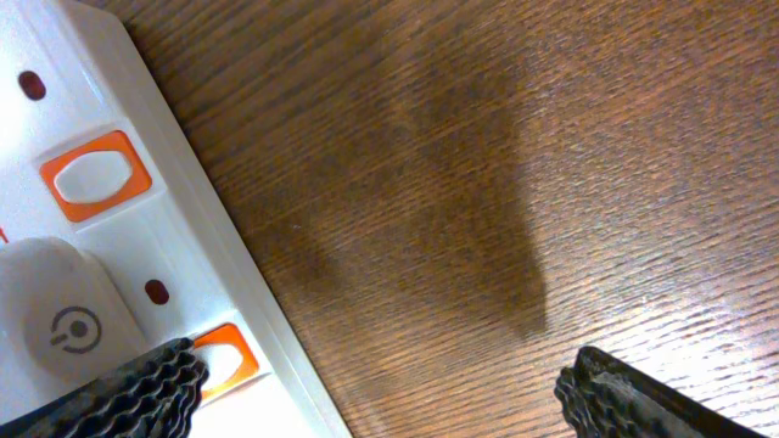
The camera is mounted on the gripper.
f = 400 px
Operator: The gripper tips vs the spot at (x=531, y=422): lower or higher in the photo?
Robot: higher
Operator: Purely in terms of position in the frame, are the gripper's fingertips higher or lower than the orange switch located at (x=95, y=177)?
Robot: lower
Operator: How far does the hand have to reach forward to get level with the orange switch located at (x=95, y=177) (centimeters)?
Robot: approx. 1.7 cm
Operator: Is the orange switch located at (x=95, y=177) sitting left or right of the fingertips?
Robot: left
